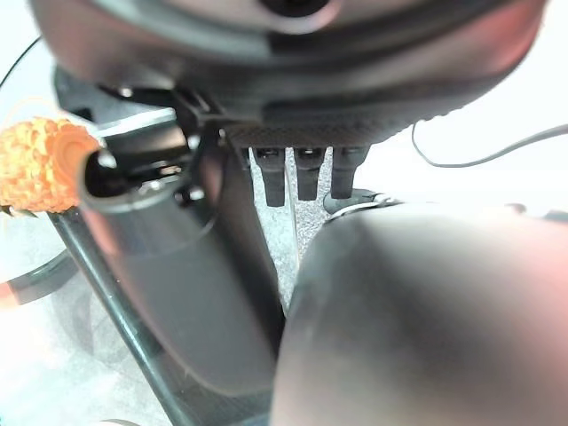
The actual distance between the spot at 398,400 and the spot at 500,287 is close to 0.054 m.
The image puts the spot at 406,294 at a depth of 0.089 m.
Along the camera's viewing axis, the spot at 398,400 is 0.067 m out.
